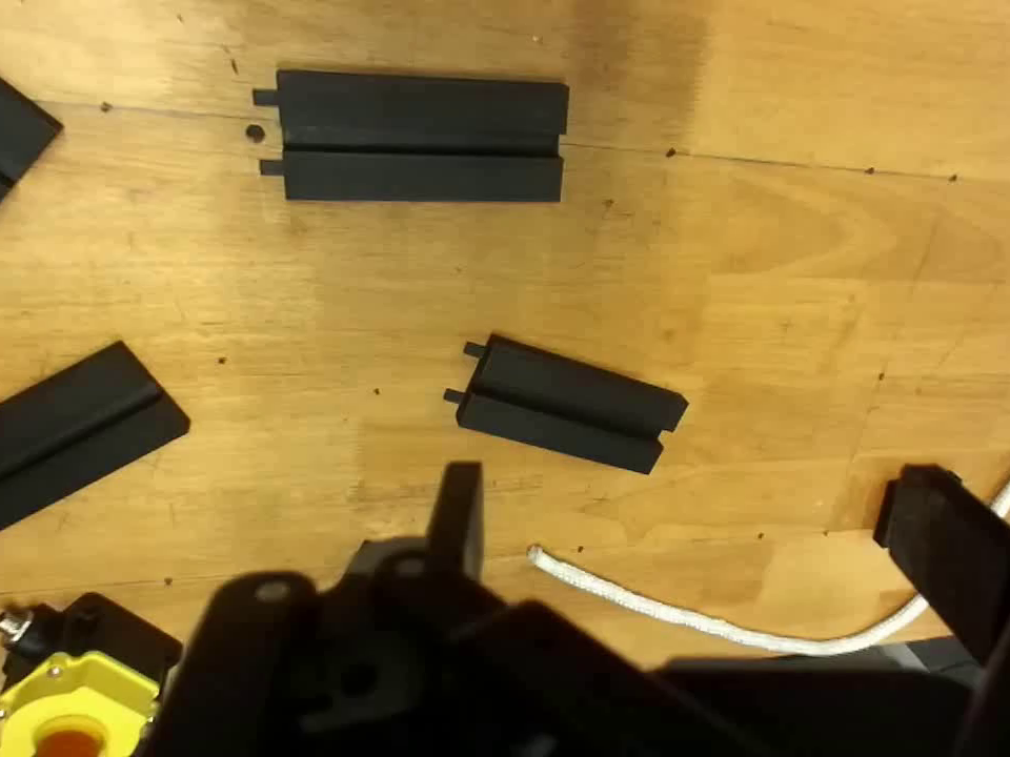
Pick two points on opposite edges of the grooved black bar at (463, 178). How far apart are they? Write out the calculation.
Actual size: about 15.3 cm
Endpoints: (285, 173), (561, 182)
Size in the image = sqrt((561 - 285)^2 + (182 - 173)^2) = 276 px
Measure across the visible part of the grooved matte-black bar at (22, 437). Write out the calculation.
Actual size: about 6.7 cm
Endpoints: (4, 402), (55, 501)
Size in the image = sqrt((55 - 4)^2 + (501 - 402)^2) = 111 px
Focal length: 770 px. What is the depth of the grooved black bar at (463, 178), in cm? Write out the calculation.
Distance from the camera = focal length * actual size / size in the image = 770 * 15.3 / 276 = 42.7 cm
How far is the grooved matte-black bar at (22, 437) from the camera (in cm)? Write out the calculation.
Distance from the camera = focal length * actual size / size in the image = 770 * 6.7 / 111 = 46.5 cm
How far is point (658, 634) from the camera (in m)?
0.660
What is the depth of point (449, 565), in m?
0.115
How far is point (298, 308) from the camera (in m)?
0.453
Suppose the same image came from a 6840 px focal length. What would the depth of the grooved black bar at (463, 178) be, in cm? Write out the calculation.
Distance from the camera = focal length * actual size / size in the image = 6840 * 15.3 / 276 = 379.2 cm
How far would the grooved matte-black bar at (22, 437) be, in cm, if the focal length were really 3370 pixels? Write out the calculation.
Distance from the camera = focal length * actual size / size in the image = 3370 * 6.7 / 111 = 203.4 cm
